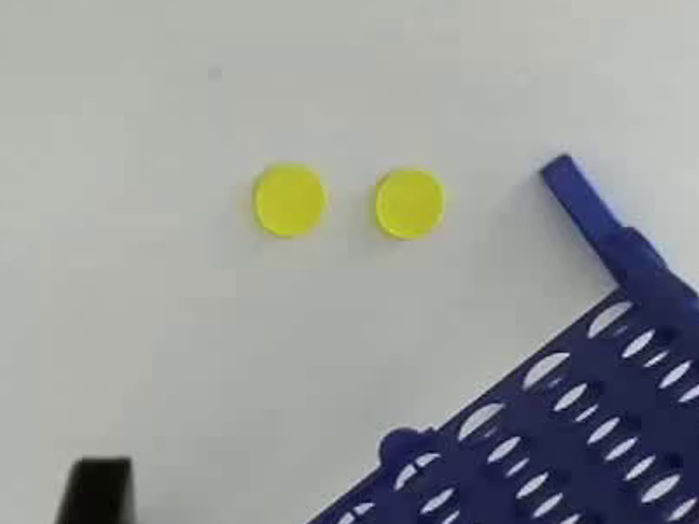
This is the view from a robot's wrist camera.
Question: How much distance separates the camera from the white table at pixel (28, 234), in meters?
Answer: 0.543 m

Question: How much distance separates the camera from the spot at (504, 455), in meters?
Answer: 0.509 m

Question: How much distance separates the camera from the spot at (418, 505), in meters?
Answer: 0.514 m

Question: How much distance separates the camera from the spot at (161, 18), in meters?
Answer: 0.527 m

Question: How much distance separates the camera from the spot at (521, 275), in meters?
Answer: 0.602 m

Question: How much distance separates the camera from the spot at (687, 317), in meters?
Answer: 0.504 m

